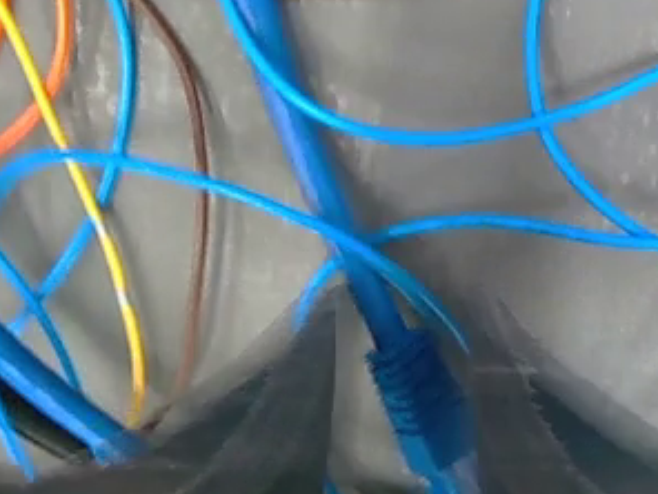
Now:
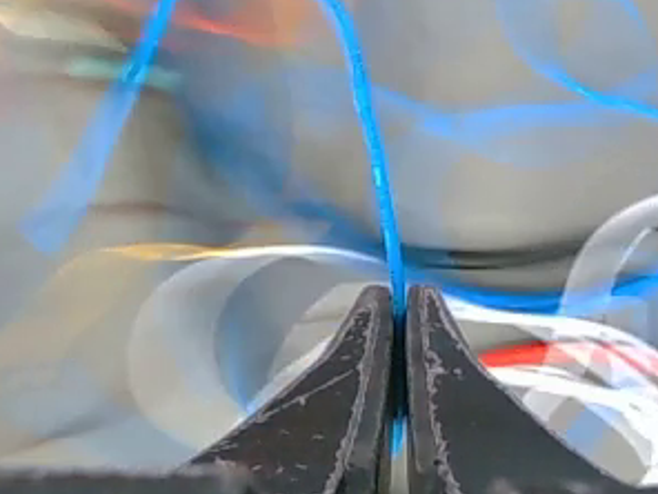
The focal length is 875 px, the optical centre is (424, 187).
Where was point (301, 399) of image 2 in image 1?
on the gripper
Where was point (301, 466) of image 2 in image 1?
on the gripper
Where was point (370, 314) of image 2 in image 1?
on the gripper
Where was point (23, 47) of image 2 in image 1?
out of view
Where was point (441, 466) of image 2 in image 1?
on the gripper
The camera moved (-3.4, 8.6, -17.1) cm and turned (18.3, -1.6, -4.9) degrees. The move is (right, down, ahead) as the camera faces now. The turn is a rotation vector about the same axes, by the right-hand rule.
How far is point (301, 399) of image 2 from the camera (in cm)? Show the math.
Match in image 1: it moves with the camera, so can't triangulate
Depth by eye ≈ 9.4 cm
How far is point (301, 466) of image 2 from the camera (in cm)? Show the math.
Match in image 1: it moves with the camera, so can't triangulate
Depth by eye ≈ 7.6 cm
